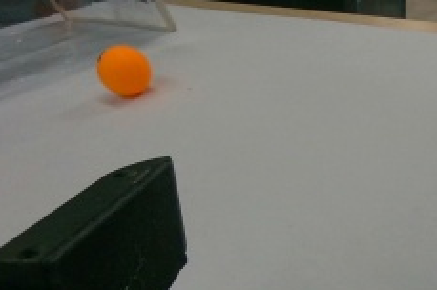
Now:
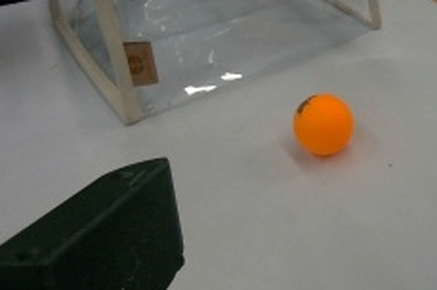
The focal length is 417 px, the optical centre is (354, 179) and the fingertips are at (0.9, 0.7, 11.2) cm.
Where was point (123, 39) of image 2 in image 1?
out of view
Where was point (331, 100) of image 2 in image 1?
[127, 50]
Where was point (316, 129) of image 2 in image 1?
[116, 69]
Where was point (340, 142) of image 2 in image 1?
[142, 81]
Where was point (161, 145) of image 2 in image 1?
out of view
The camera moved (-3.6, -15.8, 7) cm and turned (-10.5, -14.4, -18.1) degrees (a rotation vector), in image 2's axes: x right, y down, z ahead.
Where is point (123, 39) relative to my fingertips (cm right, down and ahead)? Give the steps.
In image 1: out of view, so can't triangulate
Estimated depth ≈ 27.8 cm
Right of the camera ≈ -15.6 cm
Down from the camera ≈ -9.4 cm
Offset = (right, down, depth) - fingertips = (-15.6, -9.4, 27.8) - (0.9, 0.7, 11.2) = (-16.5, -10.1, 16.6) cm
Would the fingertips close on that exact spot? no
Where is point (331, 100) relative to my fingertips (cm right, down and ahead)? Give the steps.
In image 1: (127, 50)
Lens distortion: small
Corrected for the turn = (127, 50) rotated by (10.5, 14.4, 18.1) degrees = (295, -73)
Parallax in y = -73 - 100 = -173 px
Pixels from centre = -73 - 179 = -252 px
Depth = (focal length · move down - pixels from centre · move ahead) / parallax = (417 · (-15.8) - (-252) · 7) / (-173) = (-6588.6 - (-1764)) / (-173) = -4824.6 / (-173) = 27.9 cm
Right of the camera = (x - centre x) · depth / focal length = (331 - 354) · 27.9 / 417 = -1.5 cm
Down from the camera = (y - centre y) · depth / focal length = (100 - 179) · 27.9 / 417 = -5.3 cm
Offset = (right, down, depth) - fingertips = (-1.5, -5.3, 27.9) - (0.9, 0.7, 11.2) = (-2.4, -6.0, 16.7) cm
Would the fingertips close on that exact spot? no
